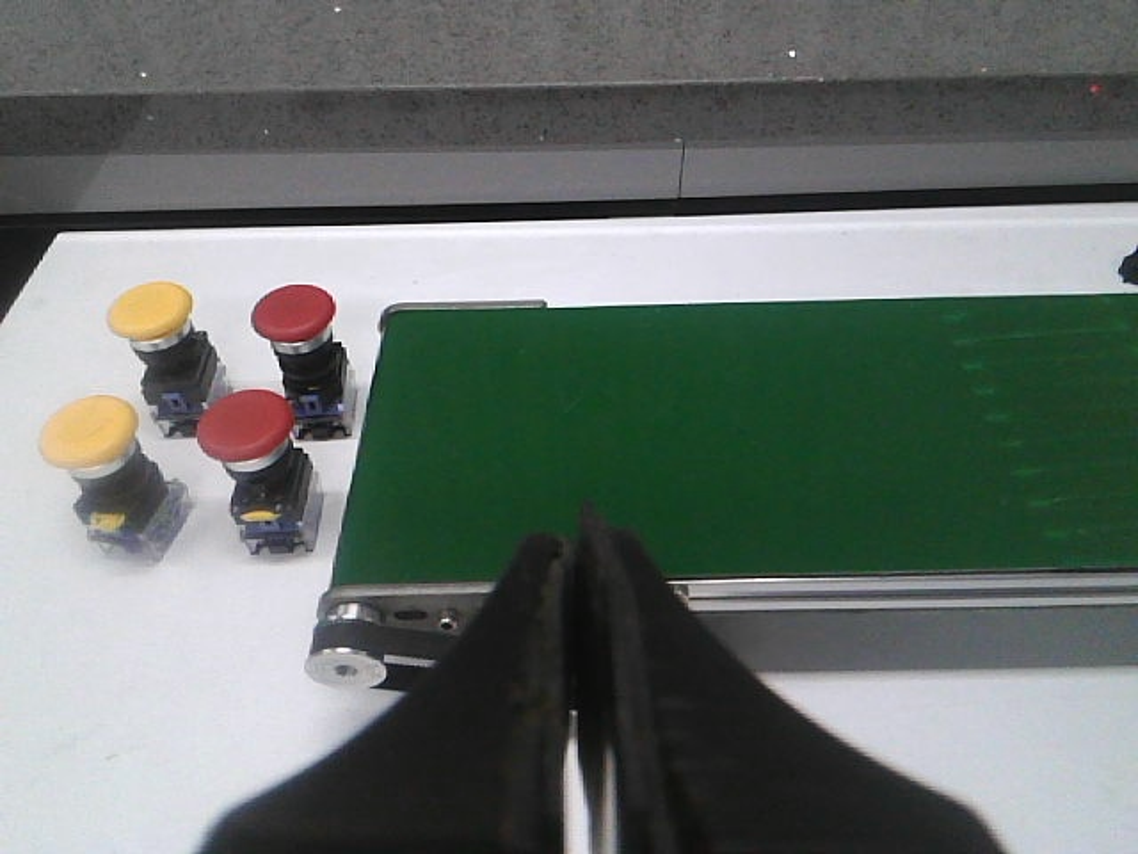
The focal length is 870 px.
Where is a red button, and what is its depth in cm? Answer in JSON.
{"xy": [246, 426], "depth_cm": 36.0}
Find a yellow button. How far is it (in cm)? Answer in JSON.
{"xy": [89, 435], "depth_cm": 35.9}
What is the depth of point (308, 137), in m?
0.539
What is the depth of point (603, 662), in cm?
9.7
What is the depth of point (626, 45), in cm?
54.1
